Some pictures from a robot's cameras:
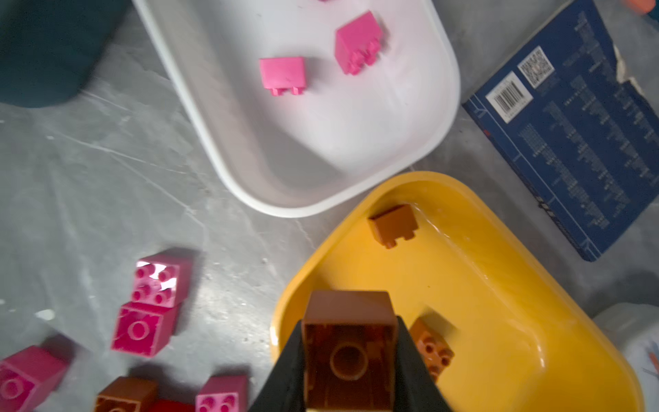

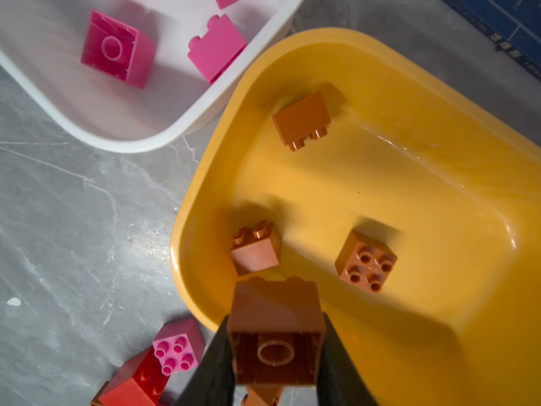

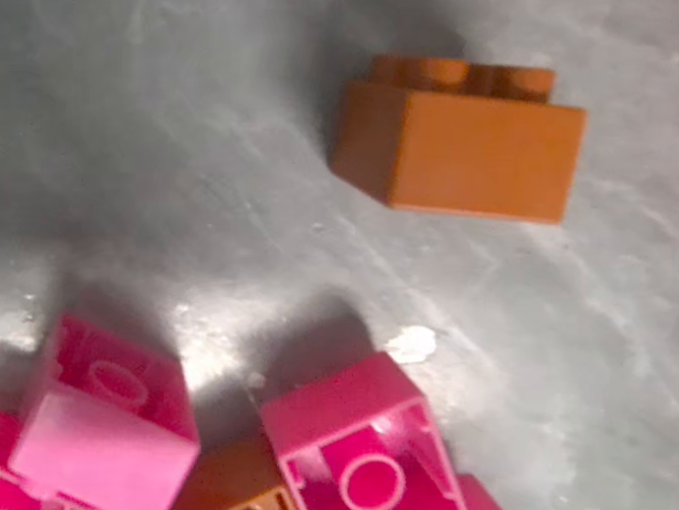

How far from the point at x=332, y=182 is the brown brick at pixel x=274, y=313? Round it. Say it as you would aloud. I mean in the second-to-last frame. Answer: twelve centimetres
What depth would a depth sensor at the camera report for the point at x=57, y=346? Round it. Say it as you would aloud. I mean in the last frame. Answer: thirteen centimetres
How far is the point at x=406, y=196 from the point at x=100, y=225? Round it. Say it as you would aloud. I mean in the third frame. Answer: six centimetres
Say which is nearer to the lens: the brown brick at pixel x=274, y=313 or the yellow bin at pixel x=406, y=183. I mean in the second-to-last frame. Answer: the brown brick
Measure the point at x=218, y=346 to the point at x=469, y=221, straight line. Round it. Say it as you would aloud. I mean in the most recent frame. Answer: six centimetres
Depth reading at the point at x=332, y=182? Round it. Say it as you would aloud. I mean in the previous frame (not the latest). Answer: eighteen centimetres
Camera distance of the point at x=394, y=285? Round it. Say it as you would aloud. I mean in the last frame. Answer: sixteen centimetres
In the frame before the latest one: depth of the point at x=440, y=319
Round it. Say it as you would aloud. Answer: twenty centimetres
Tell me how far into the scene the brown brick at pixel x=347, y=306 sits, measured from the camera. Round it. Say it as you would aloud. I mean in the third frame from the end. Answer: eight centimetres
